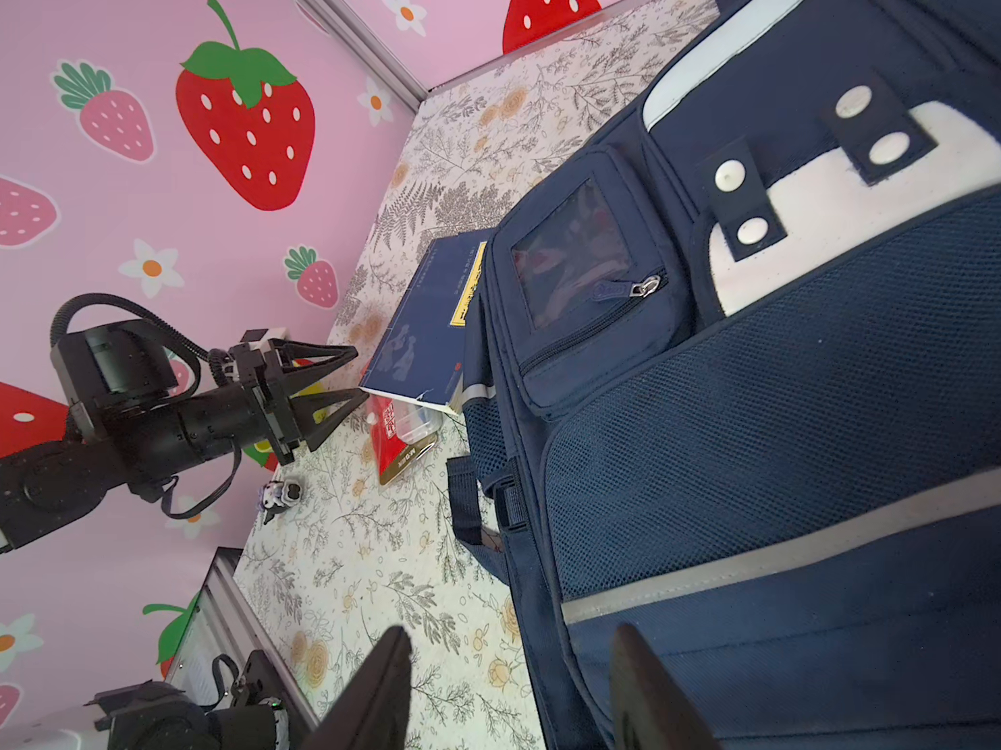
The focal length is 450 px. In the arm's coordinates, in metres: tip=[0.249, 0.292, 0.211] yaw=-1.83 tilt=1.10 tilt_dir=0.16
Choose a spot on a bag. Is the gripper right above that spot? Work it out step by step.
Bag: pixel (816, 318)
Where the gripper would land: (694, 649)
Error right in the image ~ 0.073 m
Error up in the image ~ 0.114 m
Image right, in the arm's axes = (cos(yaw), sin(yaw)) = (cos(-1.83), sin(-1.83)) = (-0.256, -0.967)
Image up, in the arm's axes = (-sin(yaw), cos(yaw)) = (0.967, -0.256)
Move = error right * image right + error up * image up = 0.073 * (-0.256, -0.967) + 0.114 * (0.967, -0.256) = (0.092, -0.100) m
New position = tip + move = (0.249, 0.292) + (0.092, -0.100) = (0.341, 0.192) m
Length of the move = sqrt(0.092**2 + (-0.100)**2) = 0.136 m
Lined up (within 0.02 m)? 0.136 >= 0.02, so no
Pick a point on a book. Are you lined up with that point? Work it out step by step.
Book: pixel (416, 366)
Where the gripper would land: (694, 649)
Error right in the image ~ -0.238 m
Error up in the image ~ 0.231 m
Image right, in the arm's axes = (cos(yaw), sin(yaw)) = (cos(-1.83), sin(-1.83)) = (-0.256, -0.967)
Image up, in the arm's axes = (-sin(yaw), cos(yaw)) = (0.967, -0.256)
Move = error right * image right + error up * image up = -0.238 * (-0.256, -0.967) + 0.231 * (0.967, -0.256) = (0.284, 0.171) m
New position = tip + move = (0.249, 0.292) + (0.284, 0.171) = (0.533, 0.463) m
Length of the move = sqrt(0.284**2 + 0.171**2) = 0.332 m
Lined up (within 0.02 m)? 0.332 >= 0.02, so no
